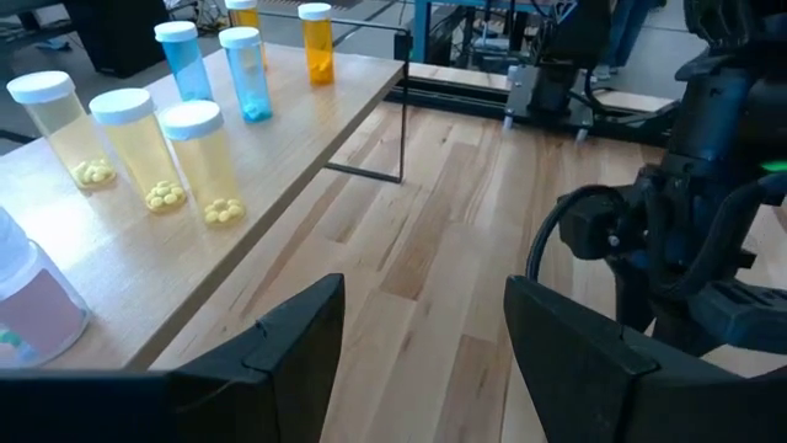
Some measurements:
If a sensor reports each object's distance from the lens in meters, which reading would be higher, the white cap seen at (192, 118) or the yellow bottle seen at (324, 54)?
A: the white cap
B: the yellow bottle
B

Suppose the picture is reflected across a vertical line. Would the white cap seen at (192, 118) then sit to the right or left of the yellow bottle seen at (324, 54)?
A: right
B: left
A

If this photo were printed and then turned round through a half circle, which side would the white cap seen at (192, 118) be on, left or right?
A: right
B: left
A

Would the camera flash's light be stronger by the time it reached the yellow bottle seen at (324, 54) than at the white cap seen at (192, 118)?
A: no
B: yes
A

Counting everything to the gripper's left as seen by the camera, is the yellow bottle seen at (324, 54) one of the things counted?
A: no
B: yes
B

